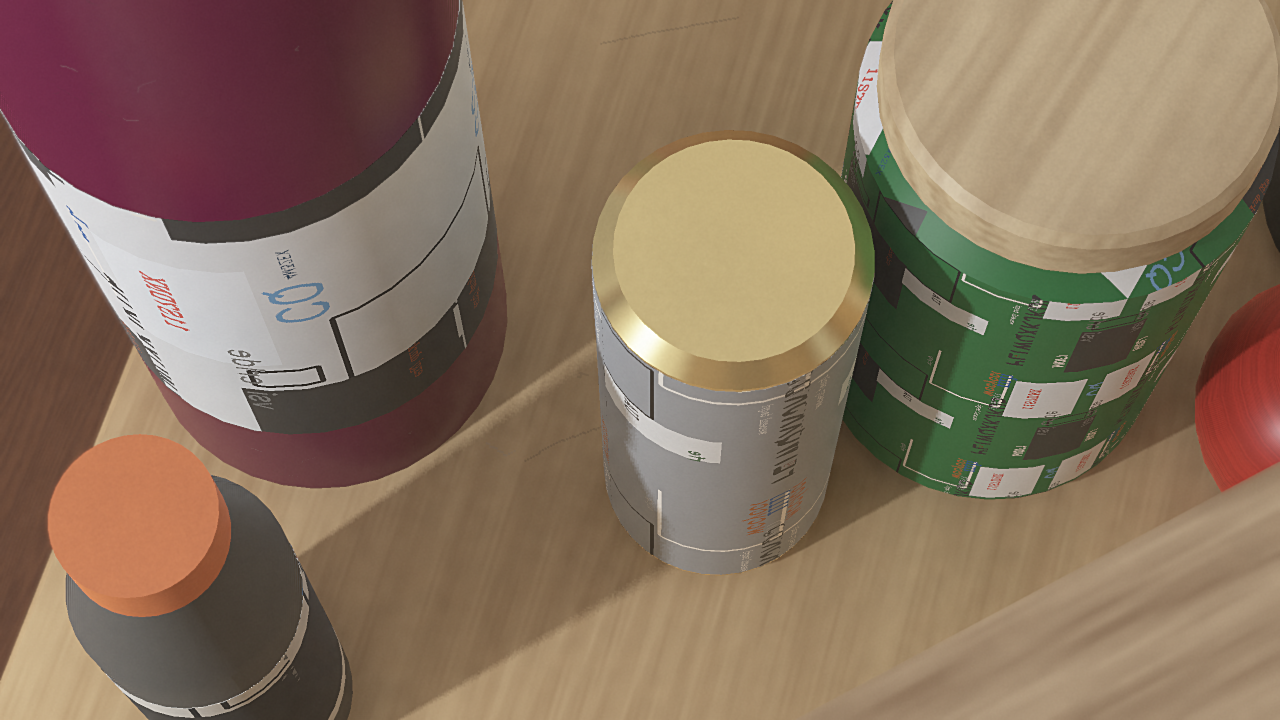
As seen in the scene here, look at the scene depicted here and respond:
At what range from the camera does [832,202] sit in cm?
44.1

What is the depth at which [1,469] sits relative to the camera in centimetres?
135.3

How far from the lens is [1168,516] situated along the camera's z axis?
559 mm

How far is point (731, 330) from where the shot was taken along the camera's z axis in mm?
432

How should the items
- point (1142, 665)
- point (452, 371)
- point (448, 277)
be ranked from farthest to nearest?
point (452, 371)
point (448, 277)
point (1142, 665)

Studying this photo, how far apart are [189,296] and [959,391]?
0.160 metres

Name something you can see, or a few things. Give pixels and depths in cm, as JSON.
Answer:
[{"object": "jar", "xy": [1045, 221], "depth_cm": 42.4}, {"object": "bottle", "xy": [191, 590], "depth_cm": 41.7}]

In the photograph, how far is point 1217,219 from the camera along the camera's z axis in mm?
432

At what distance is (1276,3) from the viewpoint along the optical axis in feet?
1.993

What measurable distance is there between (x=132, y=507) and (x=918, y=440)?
19.2cm

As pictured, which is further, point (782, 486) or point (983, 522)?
point (983, 522)

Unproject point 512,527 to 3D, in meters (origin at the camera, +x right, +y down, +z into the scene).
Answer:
(-0.030, 0.040, 0.558)

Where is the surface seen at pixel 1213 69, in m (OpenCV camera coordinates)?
(0.106, -0.054, 0.435)

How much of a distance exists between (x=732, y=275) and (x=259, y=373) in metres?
0.111

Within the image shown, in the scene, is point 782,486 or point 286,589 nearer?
point 286,589

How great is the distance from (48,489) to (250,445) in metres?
0.850

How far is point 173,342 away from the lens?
48.4 cm

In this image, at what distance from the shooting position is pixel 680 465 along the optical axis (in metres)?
0.479
